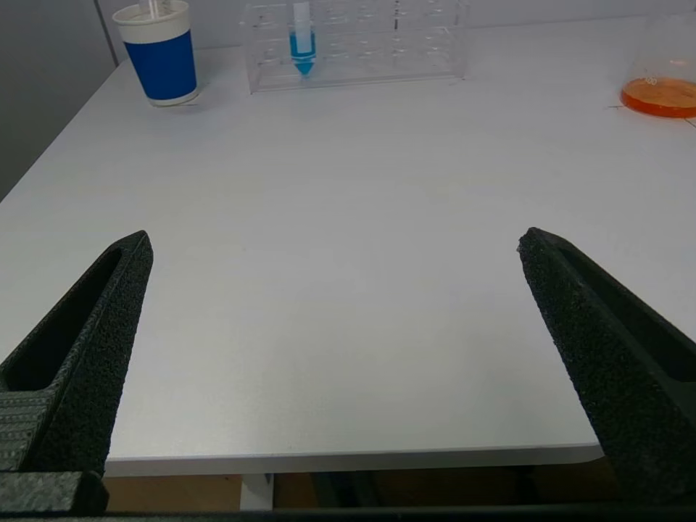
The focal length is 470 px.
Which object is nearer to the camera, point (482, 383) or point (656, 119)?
point (482, 383)

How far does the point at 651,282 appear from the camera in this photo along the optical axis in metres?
0.292

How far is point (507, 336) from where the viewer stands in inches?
10.34

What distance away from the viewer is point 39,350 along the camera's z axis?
78 millimetres

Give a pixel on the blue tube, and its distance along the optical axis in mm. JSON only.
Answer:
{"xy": [302, 51], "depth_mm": 512}

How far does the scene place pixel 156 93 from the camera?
1.620ft

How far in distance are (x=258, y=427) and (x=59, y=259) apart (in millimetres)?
206

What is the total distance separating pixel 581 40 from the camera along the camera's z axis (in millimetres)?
600

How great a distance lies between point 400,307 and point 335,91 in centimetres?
31.9

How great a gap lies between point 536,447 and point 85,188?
0.383m

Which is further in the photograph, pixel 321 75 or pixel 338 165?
pixel 321 75

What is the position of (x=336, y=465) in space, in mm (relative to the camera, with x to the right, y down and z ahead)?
(-6, 95, 218)

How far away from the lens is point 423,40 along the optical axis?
0.572m

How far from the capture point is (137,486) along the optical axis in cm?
26.1

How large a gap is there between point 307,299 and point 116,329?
0.635 ft

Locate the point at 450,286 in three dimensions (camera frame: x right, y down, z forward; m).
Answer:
(0.062, 0.015, 0.292)

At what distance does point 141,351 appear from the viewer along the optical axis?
0.258 metres

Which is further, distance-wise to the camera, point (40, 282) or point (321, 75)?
point (321, 75)
